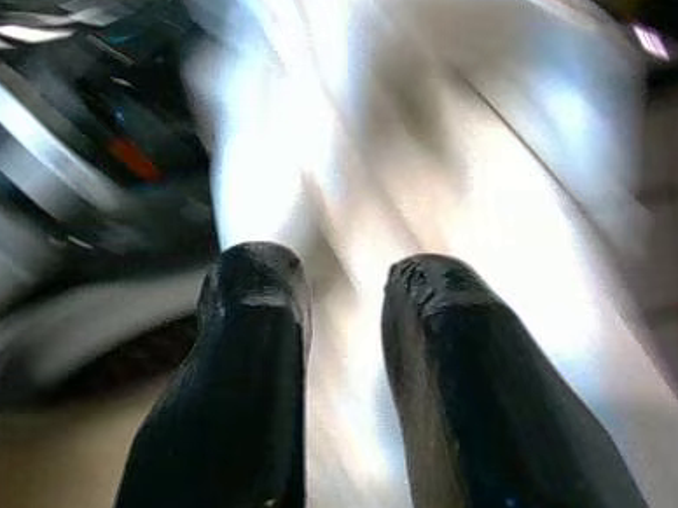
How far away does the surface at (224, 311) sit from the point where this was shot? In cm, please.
7.8 centimetres
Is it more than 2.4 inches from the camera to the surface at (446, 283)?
yes
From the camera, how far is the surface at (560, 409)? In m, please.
0.068 metres
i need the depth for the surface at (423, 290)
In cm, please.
8.7 centimetres
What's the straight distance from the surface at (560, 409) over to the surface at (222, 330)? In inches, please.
1.3 inches
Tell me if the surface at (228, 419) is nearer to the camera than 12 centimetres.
yes
